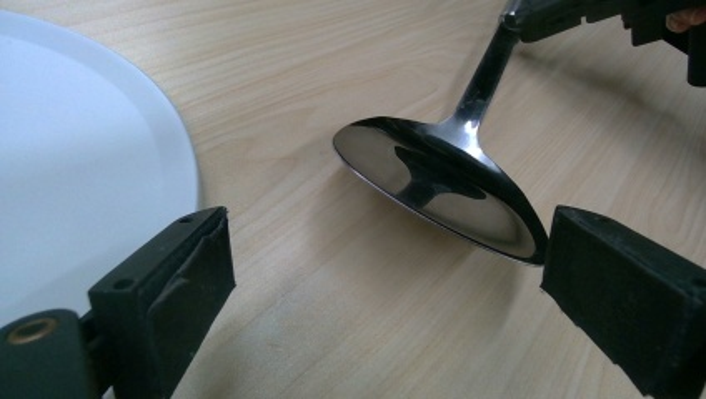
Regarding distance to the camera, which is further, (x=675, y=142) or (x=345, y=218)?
(x=675, y=142)

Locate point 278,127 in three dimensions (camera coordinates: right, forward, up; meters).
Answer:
(-0.038, 0.183, 0.037)

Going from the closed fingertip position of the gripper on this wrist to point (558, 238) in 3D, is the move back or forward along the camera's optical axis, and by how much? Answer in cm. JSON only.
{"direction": "back", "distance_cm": 2.4}

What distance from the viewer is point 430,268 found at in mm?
160

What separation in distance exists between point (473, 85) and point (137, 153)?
196mm

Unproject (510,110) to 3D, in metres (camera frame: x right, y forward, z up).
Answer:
(0.105, 0.240, 0.060)

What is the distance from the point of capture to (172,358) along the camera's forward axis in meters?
0.067

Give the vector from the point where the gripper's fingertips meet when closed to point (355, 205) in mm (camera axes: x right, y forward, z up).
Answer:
(-9, 55, 5)

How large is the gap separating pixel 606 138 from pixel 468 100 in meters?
0.109

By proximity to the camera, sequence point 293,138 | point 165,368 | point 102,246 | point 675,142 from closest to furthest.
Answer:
point 165,368, point 102,246, point 293,138, point 675,142

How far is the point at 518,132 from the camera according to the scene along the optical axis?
0.230m

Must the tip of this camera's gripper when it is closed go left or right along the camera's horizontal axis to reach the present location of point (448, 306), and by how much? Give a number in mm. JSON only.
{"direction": "right", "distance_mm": 31}

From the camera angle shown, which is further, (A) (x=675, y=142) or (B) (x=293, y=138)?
(A) (x=675, y=142)

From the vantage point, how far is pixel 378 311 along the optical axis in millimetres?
144

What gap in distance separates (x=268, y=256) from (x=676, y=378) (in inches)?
4.80

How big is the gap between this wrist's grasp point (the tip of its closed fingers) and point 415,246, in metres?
0.055

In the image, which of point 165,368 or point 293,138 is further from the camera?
point 293,138

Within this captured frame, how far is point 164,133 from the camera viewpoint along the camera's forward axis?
15.1 centimetres

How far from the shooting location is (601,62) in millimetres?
317

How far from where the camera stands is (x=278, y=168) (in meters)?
0.169

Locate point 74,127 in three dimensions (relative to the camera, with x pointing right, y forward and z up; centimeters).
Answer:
(-11.1, 14.3, 2.9)

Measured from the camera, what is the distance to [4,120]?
0.450 feet

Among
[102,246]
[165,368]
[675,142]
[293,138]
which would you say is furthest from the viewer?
[675,142]

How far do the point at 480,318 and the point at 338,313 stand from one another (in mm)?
61

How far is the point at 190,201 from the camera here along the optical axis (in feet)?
0.449

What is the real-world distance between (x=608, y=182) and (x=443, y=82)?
4.77 inches

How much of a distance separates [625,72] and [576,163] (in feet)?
0.532
